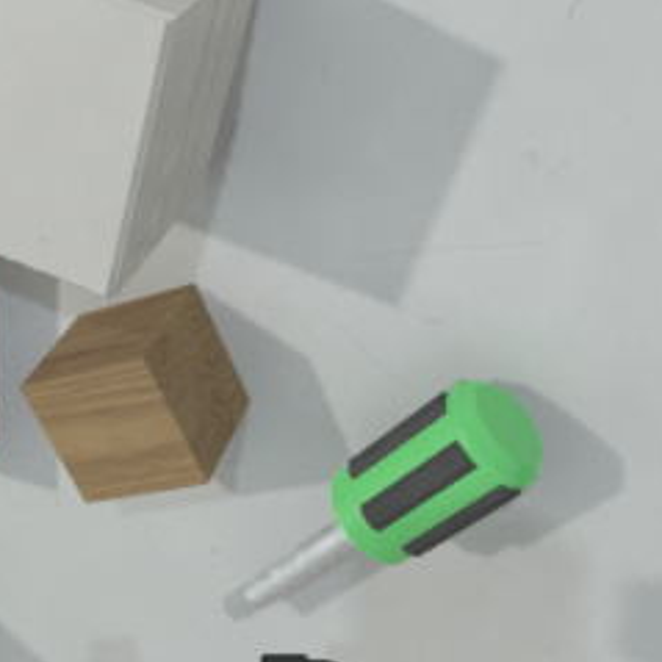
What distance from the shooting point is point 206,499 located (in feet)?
0.900

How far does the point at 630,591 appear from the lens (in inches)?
10.16

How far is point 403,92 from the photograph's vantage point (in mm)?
210

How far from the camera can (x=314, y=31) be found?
8.16 inches

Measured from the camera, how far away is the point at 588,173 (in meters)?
0.210

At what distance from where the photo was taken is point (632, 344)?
0.226 m

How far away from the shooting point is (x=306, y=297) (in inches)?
9.33

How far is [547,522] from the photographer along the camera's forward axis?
0.253 m

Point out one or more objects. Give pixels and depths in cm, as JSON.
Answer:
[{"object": "cube", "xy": [139, 397], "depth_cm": 21.9}, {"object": "screwdriver", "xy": [414, 488], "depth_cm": 22.3}]
